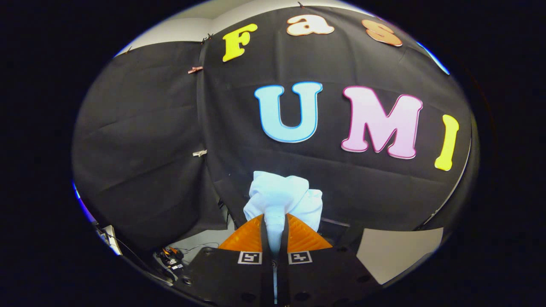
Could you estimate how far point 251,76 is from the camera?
0.604m

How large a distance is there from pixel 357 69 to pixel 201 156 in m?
1.114

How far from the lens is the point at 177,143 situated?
2.513 feet

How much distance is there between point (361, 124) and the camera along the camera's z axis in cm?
47.1

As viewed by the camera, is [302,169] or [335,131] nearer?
[335,131]

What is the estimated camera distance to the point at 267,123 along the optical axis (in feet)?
2.236

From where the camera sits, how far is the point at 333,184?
0.635 metres

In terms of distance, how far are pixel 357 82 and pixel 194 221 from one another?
1693 mm

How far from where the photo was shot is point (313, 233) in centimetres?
9.9

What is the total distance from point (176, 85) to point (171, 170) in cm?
69.9

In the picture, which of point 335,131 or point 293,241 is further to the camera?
point 335,131

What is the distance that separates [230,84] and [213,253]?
880 mm

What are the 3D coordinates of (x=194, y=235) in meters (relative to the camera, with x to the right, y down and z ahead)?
(-0.963, 1.018, 1.177)

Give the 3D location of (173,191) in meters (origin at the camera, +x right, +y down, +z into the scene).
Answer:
(-0.761, 0.272, 0.794)

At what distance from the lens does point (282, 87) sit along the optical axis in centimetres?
56.3

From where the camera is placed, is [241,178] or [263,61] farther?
[241,178]

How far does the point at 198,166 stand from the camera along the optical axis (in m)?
0.933
